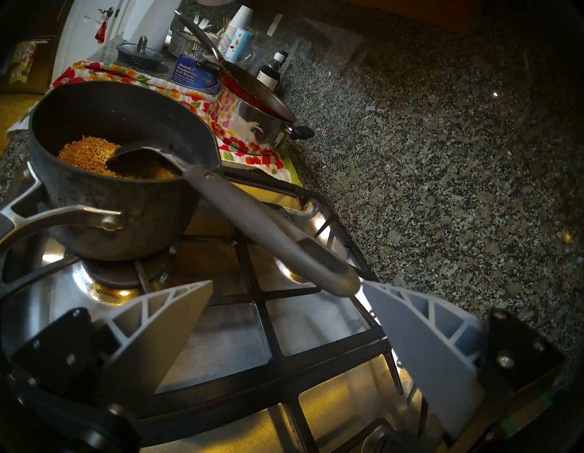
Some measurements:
Q1. Find out if the spot at pixel (99, 286) is farther than 9.8 centimetres from the camera
Options: No | Yes
A1. Yes

Q2. Find the distance between the long dark-handled metal spoon near (253, 221) and the camera.
Options: 8 centimetres | 11 centimetres
A2. 11 centimetres

Q3. Check whether the distance from the camera to the spot at pixel (493, 108) exceeds 55 centimetres.
Options: No | Yes
A3. No

Q4. What depth does the camera see the spot at pixel (170, 200) at?
Options: 29 centimetres | 14 centimetres | 7 centimetres | 4 centimetres
A4. 14 centimetres

Q5. From where this photo was taken, how far away is the spot at pixel (436, 367)?
Options: 12 centimetres | 24 centimetres | 6 centimetres
A5. 6 centimetres

Q6. How far back from the lens is the spot at pixel (446, 204)?
Options: 60 centimetres | 35 centimetres
A6. 35 centimetres

